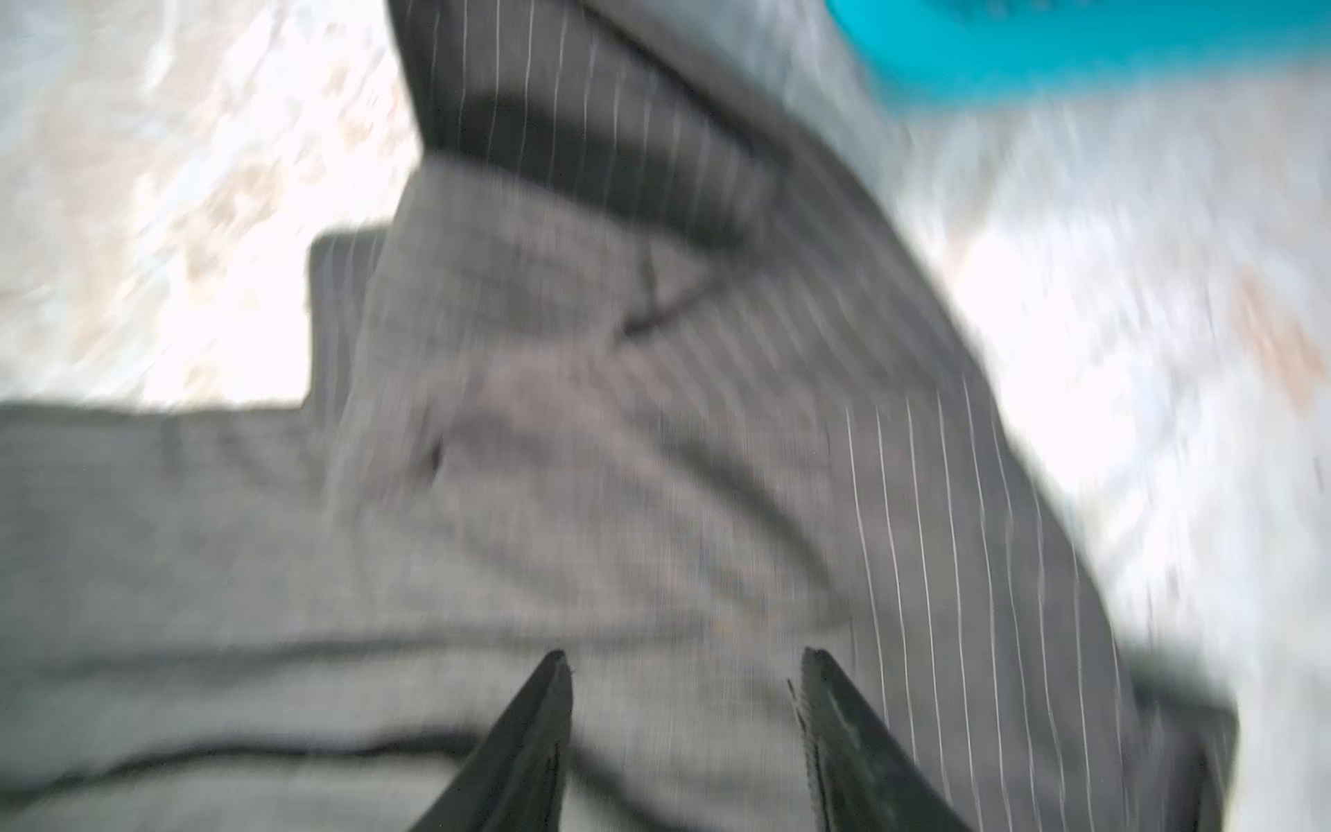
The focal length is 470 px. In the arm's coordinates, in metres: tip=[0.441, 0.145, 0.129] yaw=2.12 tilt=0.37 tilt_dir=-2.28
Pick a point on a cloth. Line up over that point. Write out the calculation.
Cloth: at (640, 443)
Where the gripper would land: (705, 496)
Offset right in the image ≈ -0.029 m
Offset up in the image ≈ 0.023 m
Image right, in the arm's axes = (cos(yaw), sin(yaw)) = (cos(2.12), sin(2.12)) = (-0.522, 0.853)
Image up, in the arm's axes = (-sin(yaw), cos(yaw)) = (-0.853, -0.522)
Move = offset right * image right + offset up * image up = -0.029 * (-0.522, 0.853) + 0.023 * (-0.853, -0.522) = (-0.004, -0.037) m
New position = tip + move = (0.441, 0.145) + (-0.004, -0.037) = (0.437, 0.108) m
Length of the move = sqrt((-0.004)^2 + (-0.037)^2) = 0.037 m
Lined up to begin with (within 0.02 m)? 0.037 >= 0.02, so no
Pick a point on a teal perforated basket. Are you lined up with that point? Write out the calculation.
Teal perforated basket: at (945, 50)
Where the gripper would land: (705, 496)
Offset right in the image ≈ 0.089 m
Offset up in the image ≈ 0.165 m
Image right, in the arm's axes = (cos(yaw), sin(yaw)) = (cos(2.12), sin(2.12)) = (-0.522, 0.853)
Image up, in the arm's axes = (-sin(yaw), cos(yaw)) = (-0.853, -0.522)
Move = offset right * image right + offset up * image up = 0.089 * (-0.522, 0.853) + 0.165 * (-0.853, -0.522) = (-0.187, -0.010) m
New position = tip + move = (0.441, 0.145) + (-0.187, -0.010) = (0.254, 0.135) m
Length of the move = sqrt((-0.187)^2 + (-0.010)^2) = 0.187 m
Lined up (within 0.02 m)? 0.187 >= 0.02, so no
